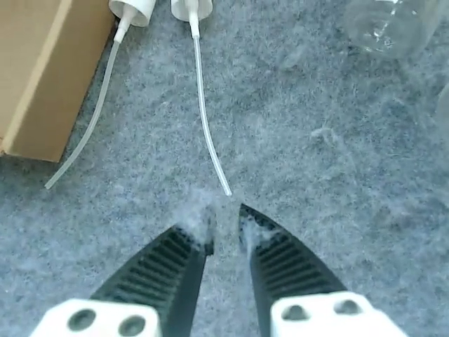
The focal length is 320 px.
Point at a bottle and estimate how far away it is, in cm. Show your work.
Location: (390, 28)
Opposite edges: (346, 29), (435, 29)
Size in the image = 435 - 346 = 89 px
Physical size ≈ 4.8 cm
Distance = focal length · physical size / size in the image = 320 · 4.8 / 89 = 17.3 cm
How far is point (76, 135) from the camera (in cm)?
18.8
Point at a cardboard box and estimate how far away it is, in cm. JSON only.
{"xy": [53, 40], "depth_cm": 14.8}
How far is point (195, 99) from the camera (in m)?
0.183
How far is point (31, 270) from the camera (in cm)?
18.1
